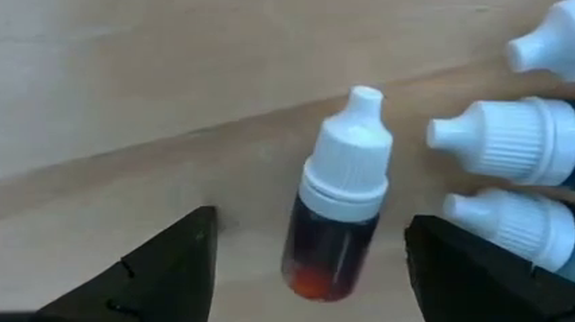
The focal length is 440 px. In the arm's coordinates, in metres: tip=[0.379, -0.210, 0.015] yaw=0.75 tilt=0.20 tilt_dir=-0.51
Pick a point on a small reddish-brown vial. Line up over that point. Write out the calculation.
Small reddish-brown vial: at (343, 183)
Going straight down, the gripper lands at: (316, 228)
Gap right in the picture ≈ 0.002 m
Gap up in the picture ≈ 0.023 m
Picture right, in the arm's axes = (cos(yaw), sin(yaw)) = (cos(0.75), sin(0.75)) = (0.732, 0.682)
Picture up, in the arm's axes = (-sin(yaw), cos(yaw)) = (-0.682, 0.732)
Move = gap right × picture right + gap up × picture up = 0.002 × (0.732, 0.682) + 0.023 × (-0.682, 0.732) = (-0.014, 0.018) m
Goal = tip + move = (0.379, -0.210) + (-0.014, 0.018) = (0.365, -0.192) m
Distance to move = √((-0.014)² + 0.018²) = 0.023 m
Already lined up (within 0.02 m)? 0.023 ≥ 0.02, so no
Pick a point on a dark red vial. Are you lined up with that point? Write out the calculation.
Dark red vial: at (328, 243)
Going straight down, the gripper lands at: (316, 228)
Gap right in the picture ≈ 0.000 m
Gap up in the picture ≈ 0.008 m (as if seen from straight overhead; perspective puts the point's pixel below the landing spot)
Picture right, in the arm's axes = (cos(yaw), sin(yaw)) = (cos(0.75), sin(0.75)) = (0.732, 0.682)
Picture up, in the arm's axes = (-sin(yaw), cos(yaw)) = (-0.682, 0.732)
Move = gap right × picture right + gap up × picture up = 0.000 × (0.732, 0.682) + 0.008 × (-0.682, 0.732) = (-0.005, 0.006) m
Goal = tip + move = (0.379, -0.210) + (-0.005, 0.006) = (0.374, -0.204) m
Distance to move = √((-0.005)² + 0.006²) = 0.008 m
Lined up (within 0.02 m)? 0.008 < 0.02, so yes
